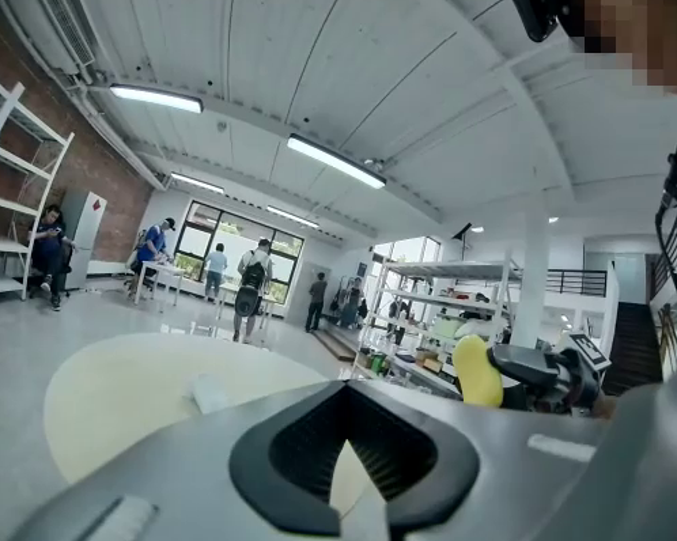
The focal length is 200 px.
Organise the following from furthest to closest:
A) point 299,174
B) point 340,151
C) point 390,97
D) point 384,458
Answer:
point 299,174
point 340,151
point 390,97
point 384,458

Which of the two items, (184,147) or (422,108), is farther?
(184,147)

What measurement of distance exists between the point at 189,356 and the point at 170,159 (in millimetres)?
4558

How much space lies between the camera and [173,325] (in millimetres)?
2622

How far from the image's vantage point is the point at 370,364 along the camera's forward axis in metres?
2.98

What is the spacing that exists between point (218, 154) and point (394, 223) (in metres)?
3.72

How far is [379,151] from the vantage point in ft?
7.61

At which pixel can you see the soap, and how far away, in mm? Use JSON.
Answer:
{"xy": [473, 369], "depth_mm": 176}

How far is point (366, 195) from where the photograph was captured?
3476mm

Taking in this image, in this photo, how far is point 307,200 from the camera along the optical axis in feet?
14.34

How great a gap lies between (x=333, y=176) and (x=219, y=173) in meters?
2.41

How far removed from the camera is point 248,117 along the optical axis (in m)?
2.01

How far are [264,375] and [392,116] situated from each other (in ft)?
7.72

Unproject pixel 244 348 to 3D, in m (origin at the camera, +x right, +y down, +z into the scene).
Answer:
(-0.505, 0.413, 0.987)

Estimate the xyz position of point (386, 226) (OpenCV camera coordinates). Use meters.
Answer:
(1.092, -1.010, 4.546)

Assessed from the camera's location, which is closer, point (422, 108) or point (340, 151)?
point (422, 108)

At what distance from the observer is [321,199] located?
4131mm

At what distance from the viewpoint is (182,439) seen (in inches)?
2.53
